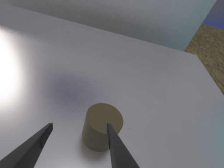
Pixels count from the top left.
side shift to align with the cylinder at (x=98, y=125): right by 0.018 meters
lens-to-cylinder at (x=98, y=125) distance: 0.161 meters
